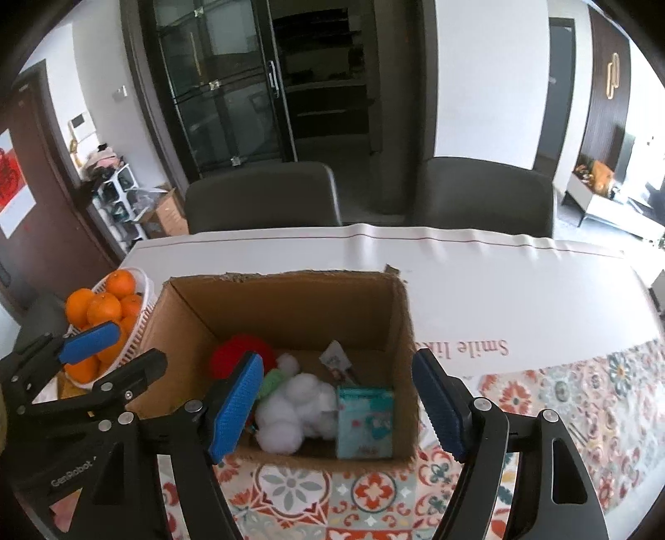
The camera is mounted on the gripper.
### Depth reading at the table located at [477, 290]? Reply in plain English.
Relative to the camera, the table located at [477, 290] sits at a depth of 36.7 cm.

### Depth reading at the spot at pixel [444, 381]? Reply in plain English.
Relative to the camera, the spot at pixel [444, 381] sits at a depth of 8.7 cm.

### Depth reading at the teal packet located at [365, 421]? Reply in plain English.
Relative to the camera, the teal packet located at [365, 421] sits at a depth of 20.6 cm.

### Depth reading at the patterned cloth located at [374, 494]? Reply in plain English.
Relative to the camera, the patterned cloth located at [374, 494] sits at a depth of 20.8 cm.

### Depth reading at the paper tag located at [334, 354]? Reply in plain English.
Relative to the camera, the paper tag located at [334, 354] sits at a depth of 28.9 cm.

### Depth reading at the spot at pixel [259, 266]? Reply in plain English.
Relative to the camera, the spot at pixel [259, 266] sits at a depth of 45.3 cm.

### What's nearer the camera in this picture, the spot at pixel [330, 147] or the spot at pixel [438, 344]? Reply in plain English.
The spot at pixel [330, 147] and the spot at pixel [438, 344] differ in depth, and the closer of them is the spot at pixel [438, 344].

